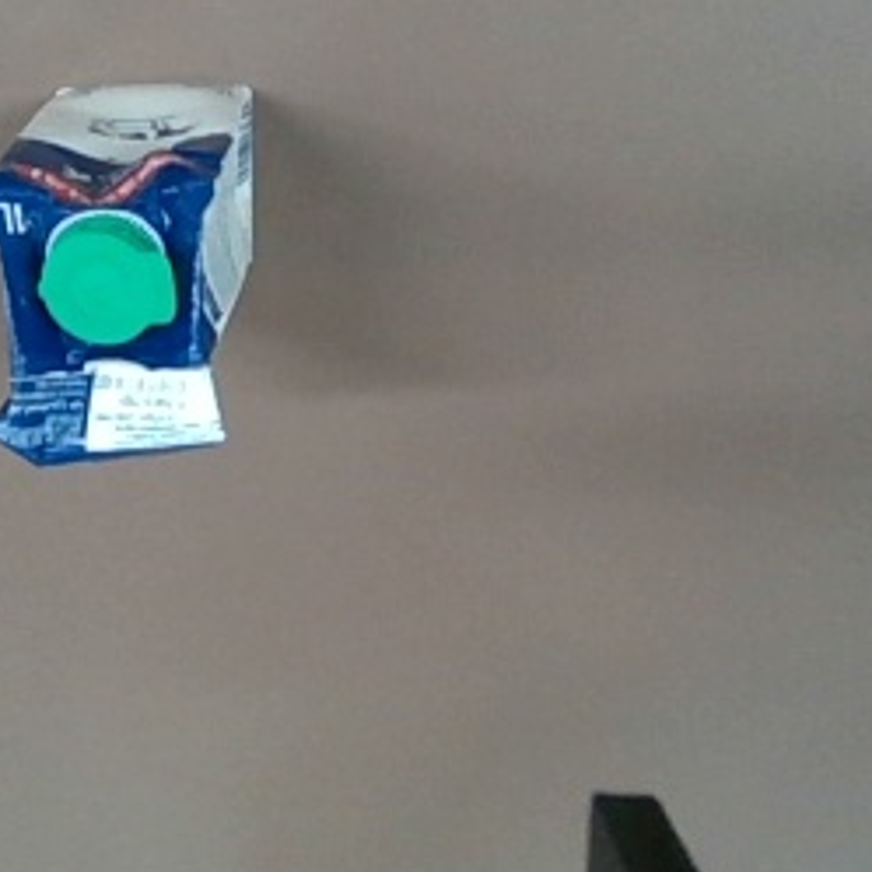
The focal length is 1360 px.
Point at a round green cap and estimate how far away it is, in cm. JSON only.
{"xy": [110, 278], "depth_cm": 33.8}
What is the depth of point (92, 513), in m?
0.570
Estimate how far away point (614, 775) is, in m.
0.610
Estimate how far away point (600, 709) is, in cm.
60.0
